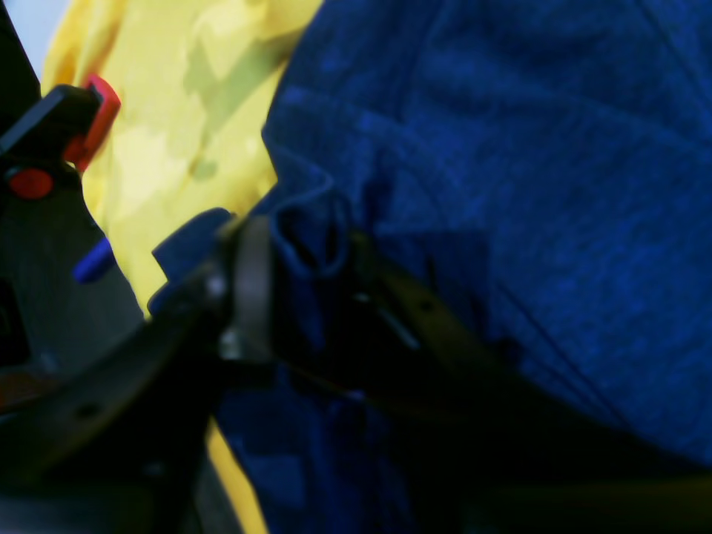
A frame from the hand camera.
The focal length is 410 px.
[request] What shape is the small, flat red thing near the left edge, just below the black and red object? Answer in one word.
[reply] Round
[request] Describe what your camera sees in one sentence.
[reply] Blurry dark gripper fingers are in front of a rumpled dark blue cloth, with a yellow cloth beside it and some black, red and blue objects on a dark grey surface at the left.
[request] Estimate how far from the lens the shirt @ (592, 185) is. Report lengths in millimeters. No need to be exact. Number only.
[reply] 110
[request] distance camera pixel (419, 297)
Report lengths in millimeters. No need to be exact. Number only.
[reply] 87
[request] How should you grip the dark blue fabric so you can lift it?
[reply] Pinch a raised fold firmly.
